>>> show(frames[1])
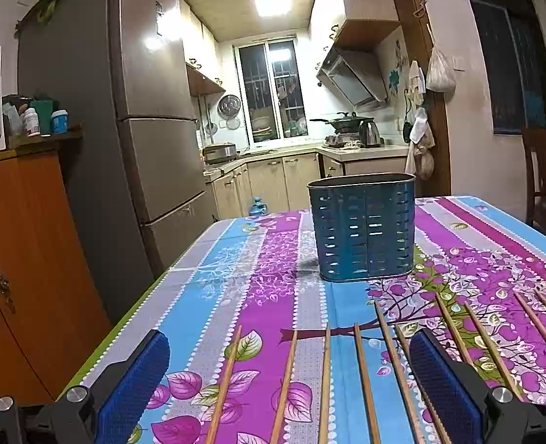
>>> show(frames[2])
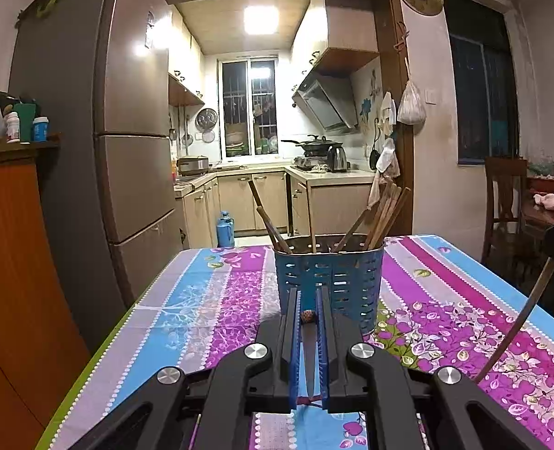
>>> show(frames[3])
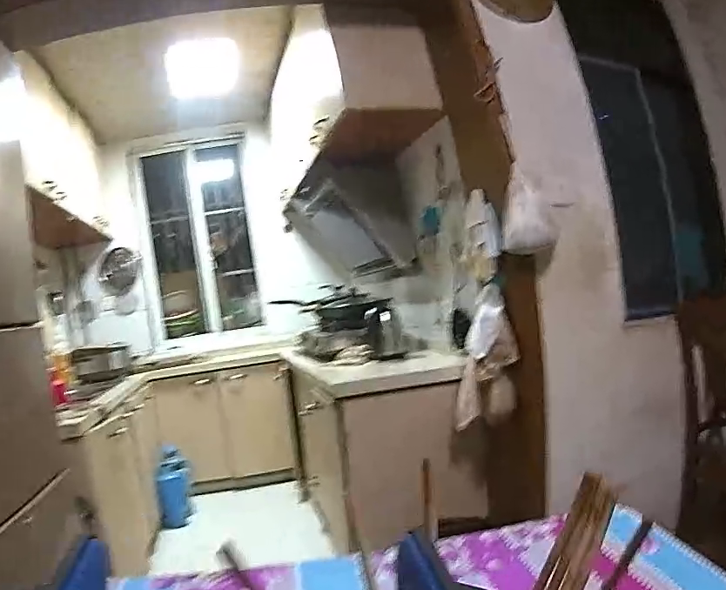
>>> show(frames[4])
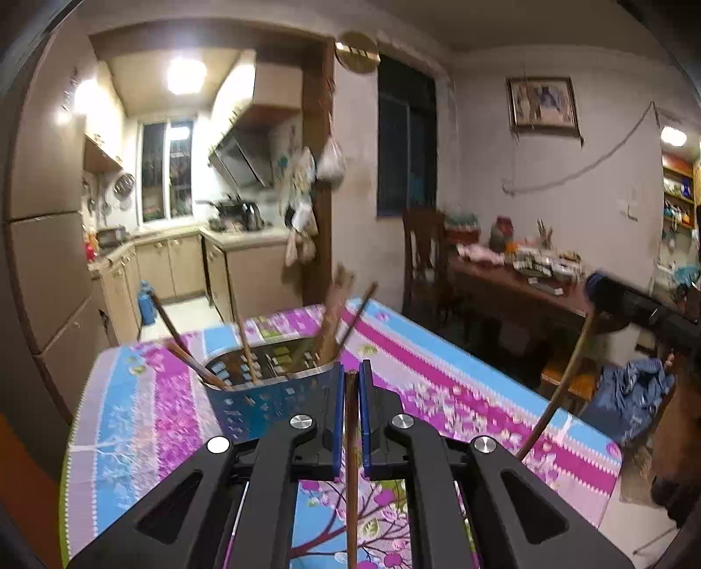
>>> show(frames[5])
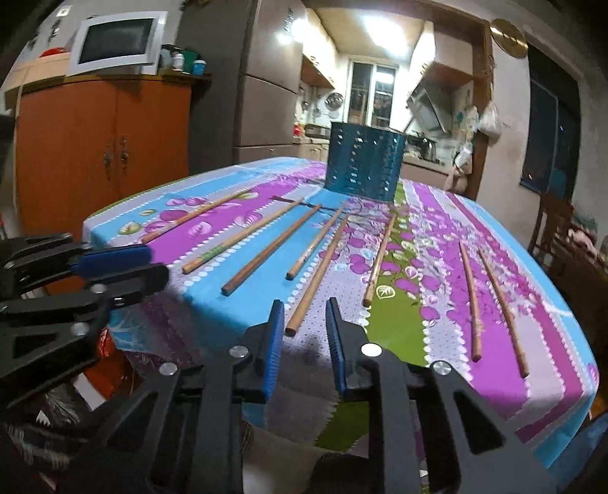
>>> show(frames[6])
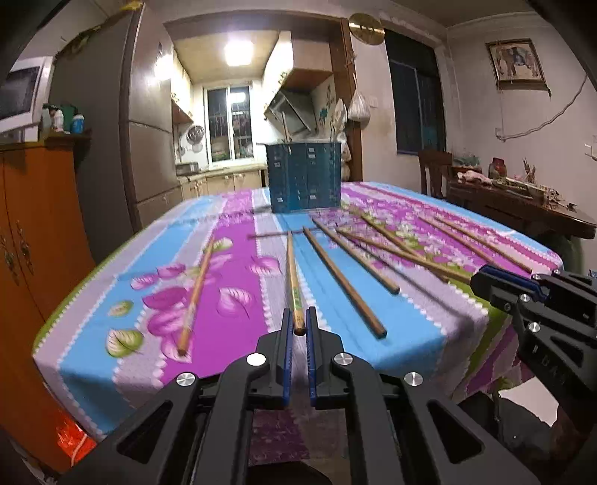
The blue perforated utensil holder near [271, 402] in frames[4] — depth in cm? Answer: Approx. 23.9cm.
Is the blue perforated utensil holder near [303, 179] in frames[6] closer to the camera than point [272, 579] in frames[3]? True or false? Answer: True.
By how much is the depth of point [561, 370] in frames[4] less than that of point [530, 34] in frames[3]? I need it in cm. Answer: 74.0cm.
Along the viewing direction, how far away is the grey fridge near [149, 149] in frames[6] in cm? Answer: Approx. 82.7cm.
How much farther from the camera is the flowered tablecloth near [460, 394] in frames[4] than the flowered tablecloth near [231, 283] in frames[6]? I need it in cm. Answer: 19.5cm.
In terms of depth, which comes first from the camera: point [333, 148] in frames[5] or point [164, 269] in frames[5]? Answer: Point [164, 269] in frames[5].
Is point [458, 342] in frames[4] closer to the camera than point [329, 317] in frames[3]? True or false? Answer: True.
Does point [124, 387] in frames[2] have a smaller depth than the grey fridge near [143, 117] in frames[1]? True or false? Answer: True.
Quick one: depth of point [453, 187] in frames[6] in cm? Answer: Approx. 101.8cm.
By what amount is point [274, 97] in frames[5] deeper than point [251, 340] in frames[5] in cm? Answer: Approx. 95.5cm.
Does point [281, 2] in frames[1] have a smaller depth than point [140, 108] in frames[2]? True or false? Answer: False.
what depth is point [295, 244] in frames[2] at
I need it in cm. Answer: Approx. 42.8cm.
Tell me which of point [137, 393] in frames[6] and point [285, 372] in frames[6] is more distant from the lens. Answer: Point [137, 393] in frames[6].
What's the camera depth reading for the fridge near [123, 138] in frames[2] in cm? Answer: Approx. 84.7cm.
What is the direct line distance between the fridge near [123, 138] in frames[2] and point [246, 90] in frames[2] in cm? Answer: Approx. 296.8cm.
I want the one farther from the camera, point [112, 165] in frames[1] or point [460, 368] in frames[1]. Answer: Point [112, 165] in frames[1].
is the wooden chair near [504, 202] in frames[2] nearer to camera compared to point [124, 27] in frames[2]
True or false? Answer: False.
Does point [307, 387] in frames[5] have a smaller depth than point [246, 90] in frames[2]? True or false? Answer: True.
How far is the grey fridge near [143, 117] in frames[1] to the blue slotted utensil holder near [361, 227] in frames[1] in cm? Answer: Approx. 84.7cm.
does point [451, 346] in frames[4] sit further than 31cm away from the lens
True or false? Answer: True.
